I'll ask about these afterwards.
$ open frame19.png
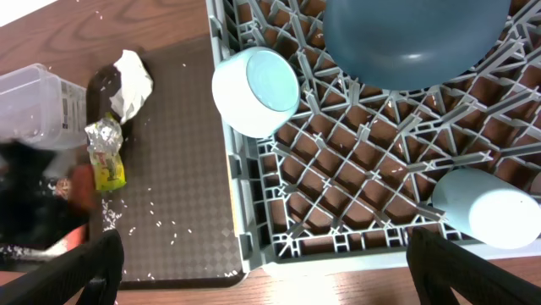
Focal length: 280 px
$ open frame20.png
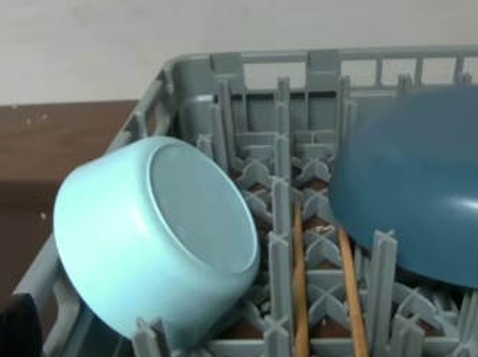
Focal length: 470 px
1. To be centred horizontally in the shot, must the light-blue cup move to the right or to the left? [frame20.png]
right
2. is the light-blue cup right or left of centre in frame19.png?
right
